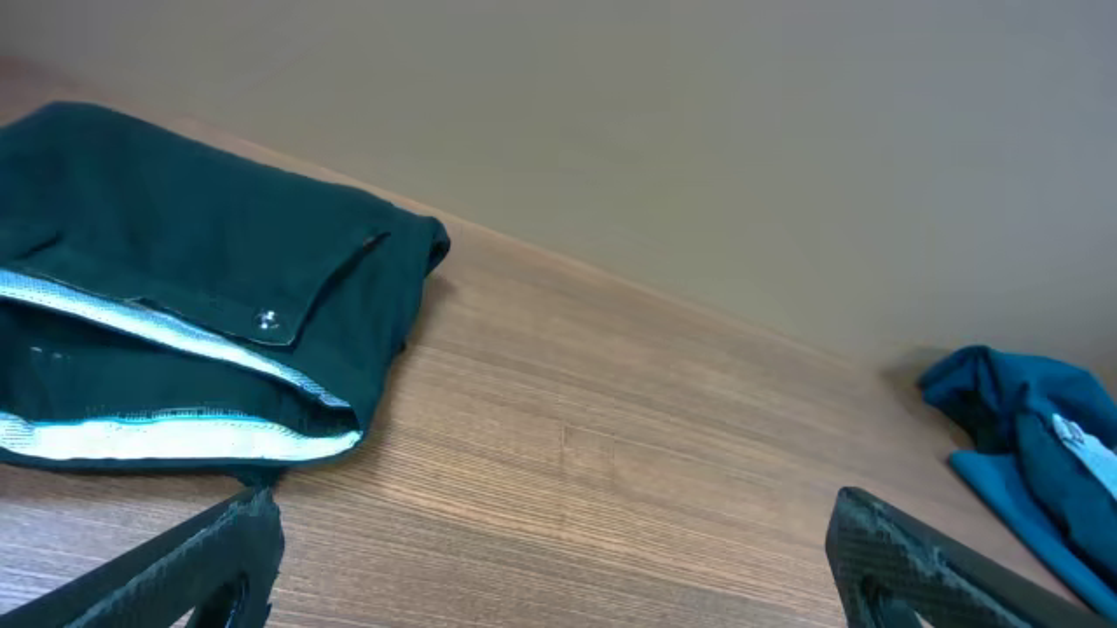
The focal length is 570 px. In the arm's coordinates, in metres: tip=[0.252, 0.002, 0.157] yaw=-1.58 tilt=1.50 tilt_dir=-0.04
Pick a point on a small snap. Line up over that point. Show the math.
Small snap: at (267, 321)
Going straight down, the gripper lands: below the picture
Offset right in the picture ≈ -0.113 m
Offset up in the picture ≈ 0.190 m
Picture right, in the arm's axes = (cos(yaw), sin(yaw)) = (cos(-1.58), sin(-1.58)) = (-0.009, -1.000)
Picture up, in the arm's axes = (-sin(yaw), cos(yaw)) = (1.000, -0.009)
Move = offset right × picture right + offset up × picture up = -0.113 × (-0.009, -1.000) + 0.190 × (1.000, -0.009) = (0.191, 0.111) m
Goal = tip + move = (0.252, 0.002) + (0.191, 0.111) = (0.443, 0.113) m
Length of the move = √(0.191² + 0.111²) = 0.221 m
Lined up before the move (within 0.02 m)? 0.221 ≥ 0.02, so no
